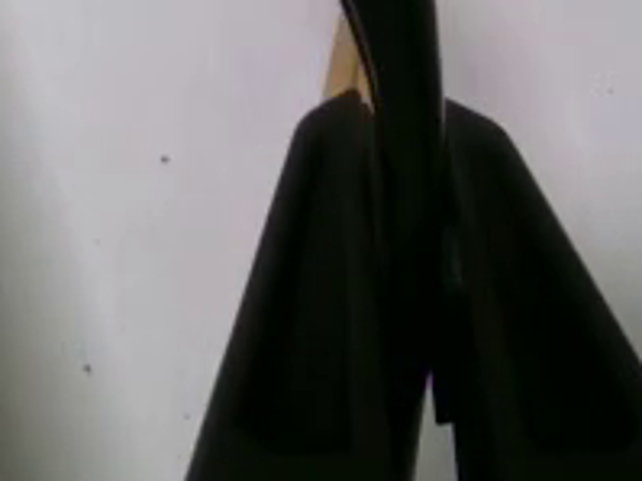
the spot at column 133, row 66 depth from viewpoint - 10 inches.
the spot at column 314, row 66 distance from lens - 10 inches.
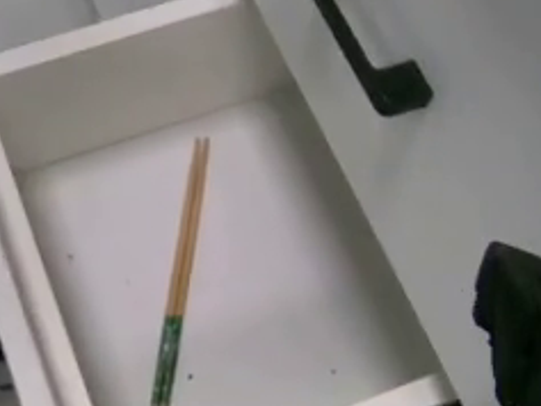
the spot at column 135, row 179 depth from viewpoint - 24 inches.
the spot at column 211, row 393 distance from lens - 22 inches.
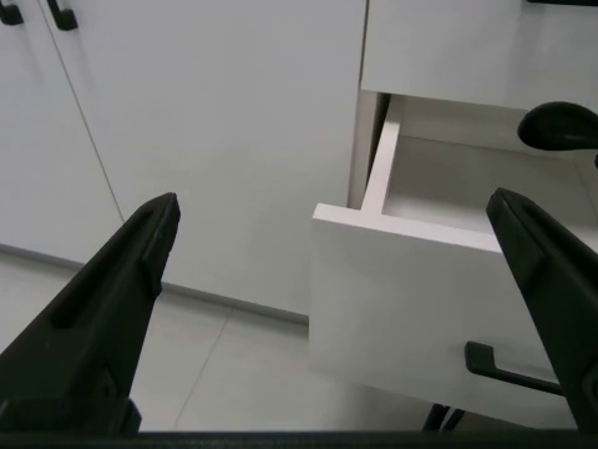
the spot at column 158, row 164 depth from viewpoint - 23 inches.
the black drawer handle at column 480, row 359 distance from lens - 12 inches.
